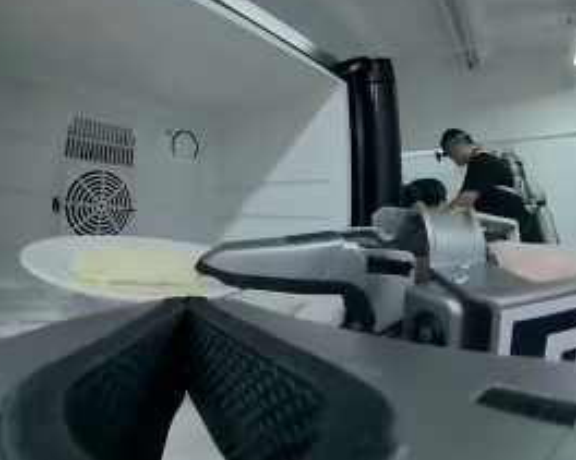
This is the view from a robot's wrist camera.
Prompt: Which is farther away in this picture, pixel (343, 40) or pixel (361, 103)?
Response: Pixel (343, 40)

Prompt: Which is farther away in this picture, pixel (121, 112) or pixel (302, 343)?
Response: Pixel (121, 112)

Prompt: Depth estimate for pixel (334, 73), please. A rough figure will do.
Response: 13 inches

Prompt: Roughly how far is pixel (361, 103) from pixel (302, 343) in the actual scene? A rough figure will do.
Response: 12 inches

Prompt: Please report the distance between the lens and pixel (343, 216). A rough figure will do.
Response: 14 inches

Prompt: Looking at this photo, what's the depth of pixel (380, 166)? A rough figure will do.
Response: 14 inches

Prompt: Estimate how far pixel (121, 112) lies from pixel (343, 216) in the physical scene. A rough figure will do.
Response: 11 inches

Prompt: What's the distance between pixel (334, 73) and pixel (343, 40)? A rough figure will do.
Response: 165 inches

